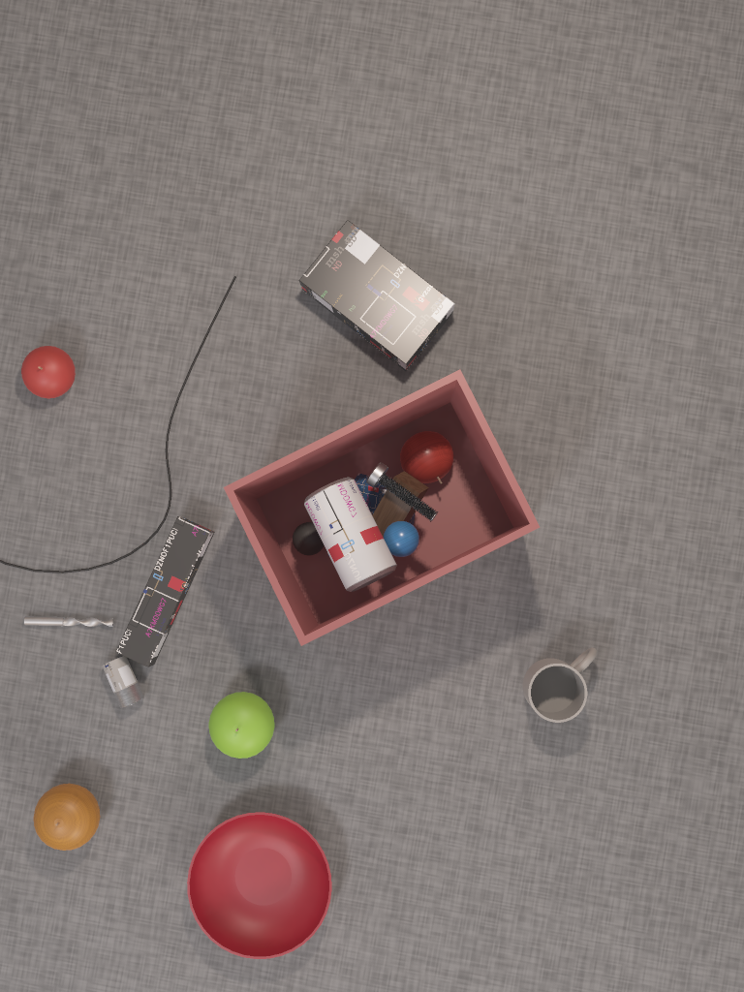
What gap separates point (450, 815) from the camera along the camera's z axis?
1.623 m

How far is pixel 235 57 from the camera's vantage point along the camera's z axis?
1.676m

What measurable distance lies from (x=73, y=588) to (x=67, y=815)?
0.947ft

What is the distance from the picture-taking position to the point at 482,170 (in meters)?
1.660

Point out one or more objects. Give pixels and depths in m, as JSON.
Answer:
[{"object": "battery", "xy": [123, 681], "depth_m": 1.610}, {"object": "bowl", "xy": [259, 885], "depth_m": 1.622}]

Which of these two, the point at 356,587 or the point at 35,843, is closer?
the point at 356,587

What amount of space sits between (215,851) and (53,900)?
22.4 cm

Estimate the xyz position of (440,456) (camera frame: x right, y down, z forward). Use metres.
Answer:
(0.085, -0.049, 1.577)

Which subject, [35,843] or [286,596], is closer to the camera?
[286,596]

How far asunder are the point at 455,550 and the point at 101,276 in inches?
23.28

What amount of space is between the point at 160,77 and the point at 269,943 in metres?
1.136

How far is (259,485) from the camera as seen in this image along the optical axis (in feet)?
4.950

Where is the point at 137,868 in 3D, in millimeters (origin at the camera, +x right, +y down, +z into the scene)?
(-304, 482, 1631)

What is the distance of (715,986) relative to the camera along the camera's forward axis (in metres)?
1.604

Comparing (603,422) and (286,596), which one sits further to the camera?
(603,422)

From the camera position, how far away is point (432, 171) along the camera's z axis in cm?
166.2

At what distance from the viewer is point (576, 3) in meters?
1.666

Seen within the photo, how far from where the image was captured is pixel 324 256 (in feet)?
5.237
